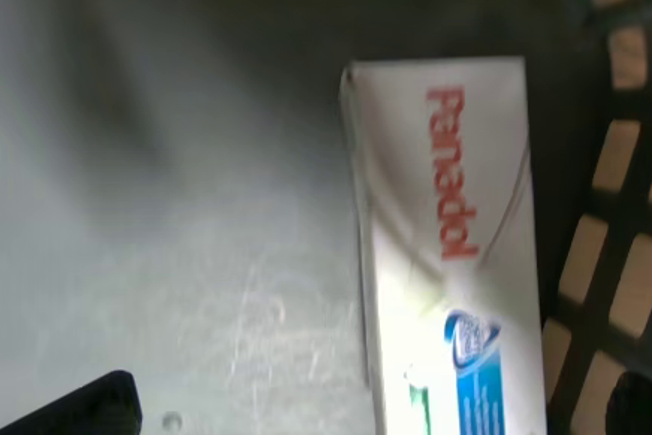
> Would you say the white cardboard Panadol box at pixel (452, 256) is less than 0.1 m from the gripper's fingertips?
yes
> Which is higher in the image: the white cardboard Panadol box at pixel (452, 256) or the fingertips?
the white cardboard Panadol box at pixel (452, 256)
